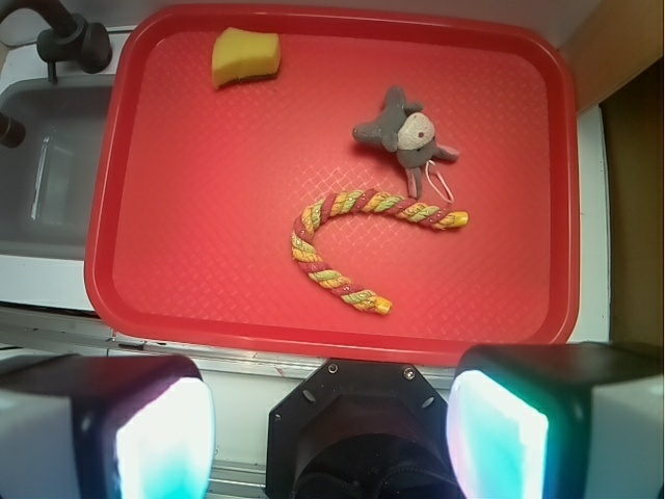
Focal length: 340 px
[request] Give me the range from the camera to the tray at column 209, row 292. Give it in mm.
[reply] roughly 300 millimetres
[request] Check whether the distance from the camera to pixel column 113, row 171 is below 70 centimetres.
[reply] yes
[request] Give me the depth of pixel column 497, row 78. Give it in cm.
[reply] roughly 30.2 centimetres
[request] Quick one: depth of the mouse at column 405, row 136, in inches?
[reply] roughly 10.7 inches
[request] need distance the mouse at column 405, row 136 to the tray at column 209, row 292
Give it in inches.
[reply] roughly 8.3 inches
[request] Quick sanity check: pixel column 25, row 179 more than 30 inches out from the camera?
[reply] no
